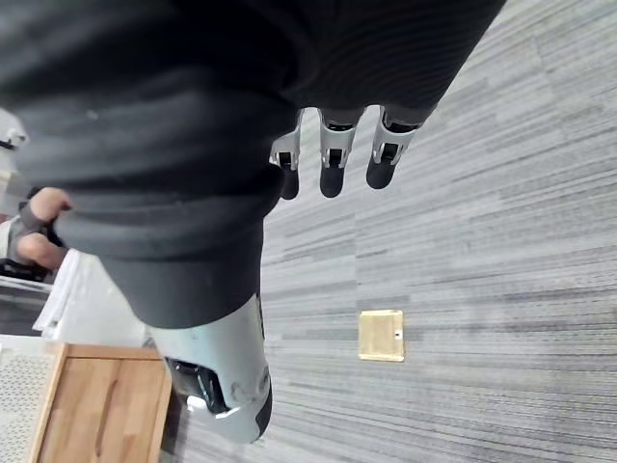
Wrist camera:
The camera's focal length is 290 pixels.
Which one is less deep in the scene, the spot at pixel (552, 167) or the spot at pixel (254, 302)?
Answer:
The spot at pixel (254, 302) is closer.
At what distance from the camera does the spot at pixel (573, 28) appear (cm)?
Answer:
About 57.8 centimetres from the camera.
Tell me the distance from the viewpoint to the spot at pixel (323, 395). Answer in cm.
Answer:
I'd say 75.4 centimetres.
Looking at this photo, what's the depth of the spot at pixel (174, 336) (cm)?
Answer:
It's about 6.5 centimetres away.
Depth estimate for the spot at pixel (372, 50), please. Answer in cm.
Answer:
Roughly 6.1 centimetres from the viewpoint.
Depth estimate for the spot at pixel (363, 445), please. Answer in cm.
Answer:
About 65.1 centimetres from the camera.
